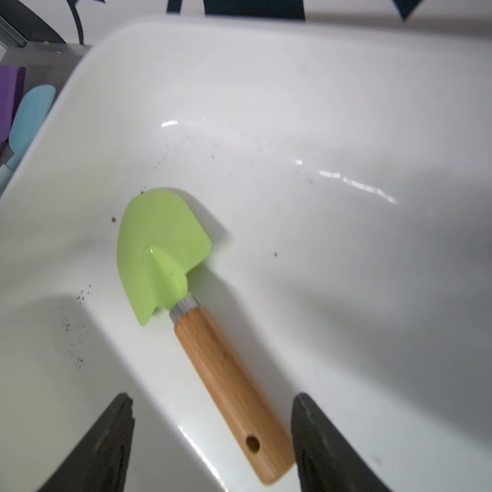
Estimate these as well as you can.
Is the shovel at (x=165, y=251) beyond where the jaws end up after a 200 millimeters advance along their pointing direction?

nope

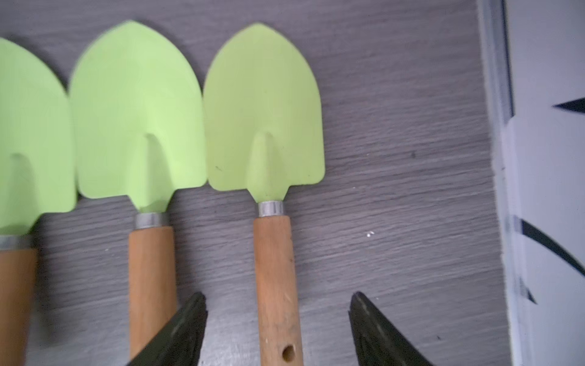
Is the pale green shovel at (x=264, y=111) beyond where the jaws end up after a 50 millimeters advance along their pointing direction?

yep

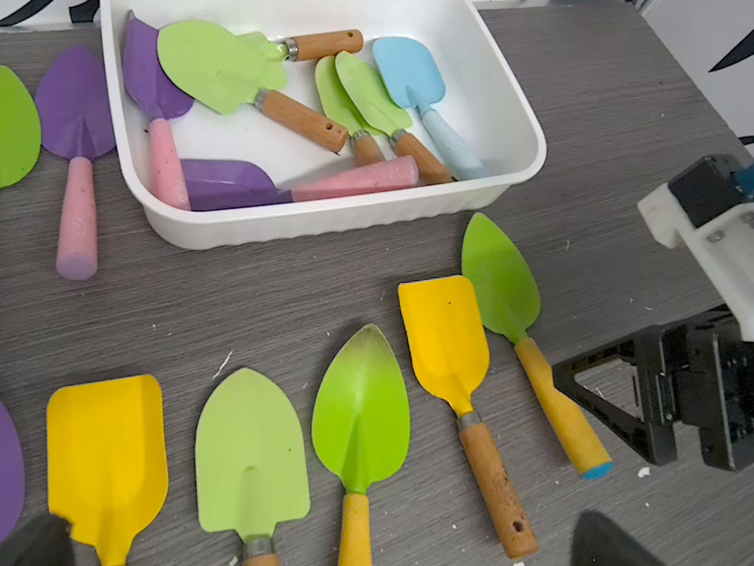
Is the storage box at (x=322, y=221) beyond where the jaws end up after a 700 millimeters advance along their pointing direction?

nope

